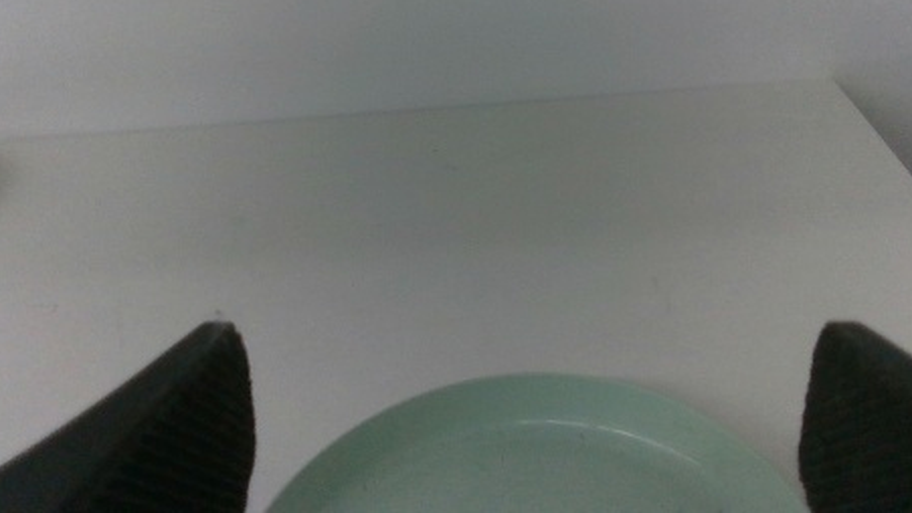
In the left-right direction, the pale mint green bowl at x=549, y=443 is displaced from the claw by 2.1 centimeters to the right.
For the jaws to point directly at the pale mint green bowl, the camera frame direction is down.
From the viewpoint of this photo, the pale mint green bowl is 35.1 centimeters away.
